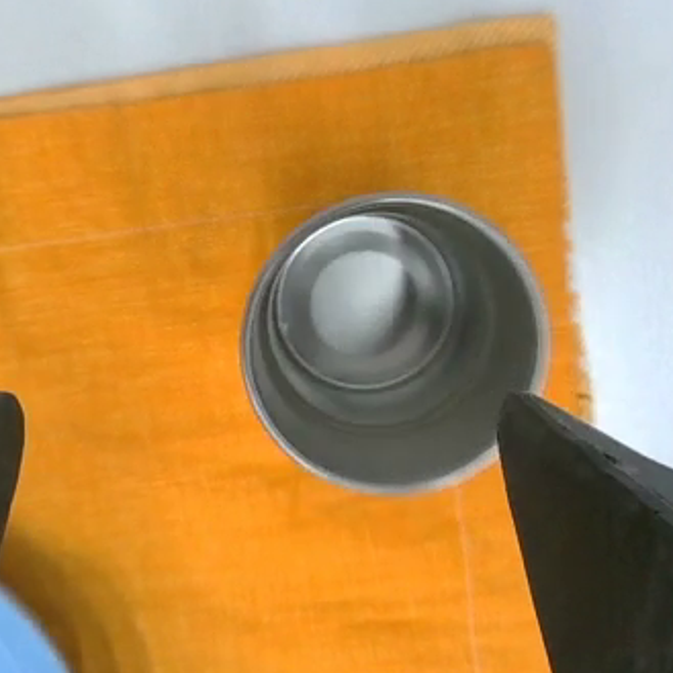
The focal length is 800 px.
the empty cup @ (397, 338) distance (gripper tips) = 14.2 centimetres.
